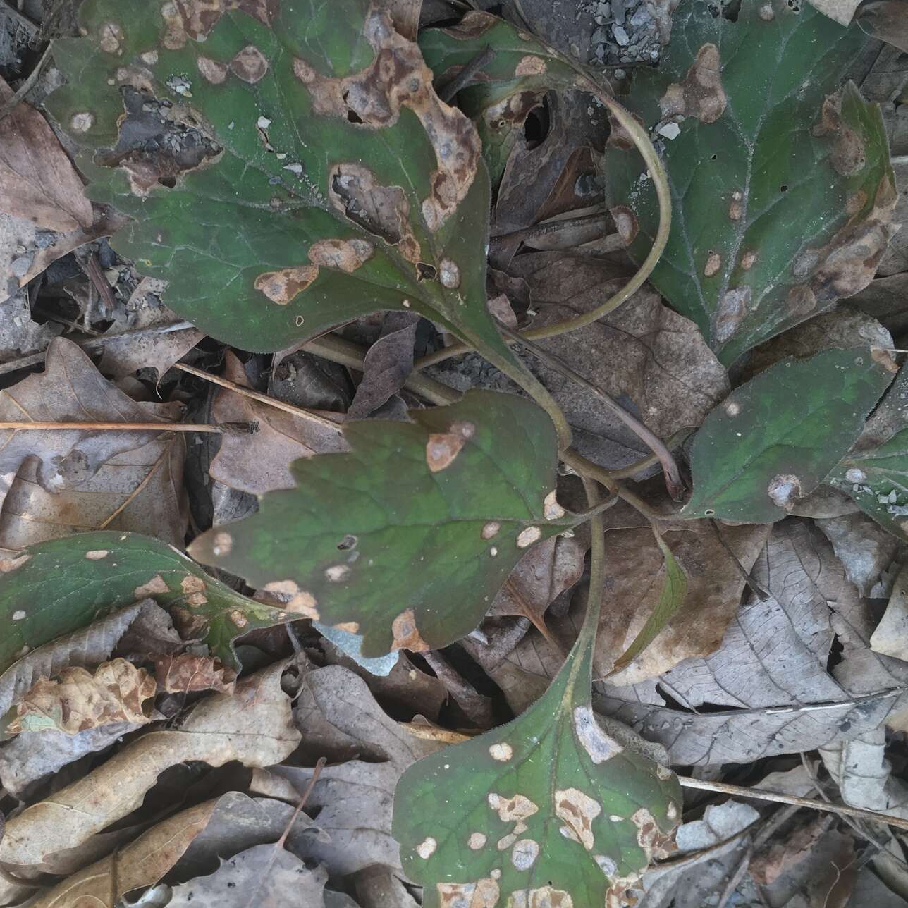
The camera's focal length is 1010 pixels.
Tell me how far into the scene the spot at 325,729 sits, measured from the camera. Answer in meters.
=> The estimated depth of the spot at 325,729 from the camera is 0.181 meters.
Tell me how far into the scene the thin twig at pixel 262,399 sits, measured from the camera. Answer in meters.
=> The estimated depth of the thin twig at pixel 262,399 from the camera is 0.160 meters.
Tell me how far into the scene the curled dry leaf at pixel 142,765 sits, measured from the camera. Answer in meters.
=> The estimated depth of the curled dry leaf at pixel 142,765 from the camera is 0.176 meters.
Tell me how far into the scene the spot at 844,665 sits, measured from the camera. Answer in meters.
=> The estimated depth of the spot at 844,665 from the camera is 0.170 meters.
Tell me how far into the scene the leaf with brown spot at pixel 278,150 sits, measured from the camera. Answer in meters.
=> The estimated depth of the leaf with brown spot at pixel 278,150 from the camera is 0.146 meters.
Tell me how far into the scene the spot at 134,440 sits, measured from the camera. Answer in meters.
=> The estimated depth of the spot at 134,440 from the camera is 0.167 meters.
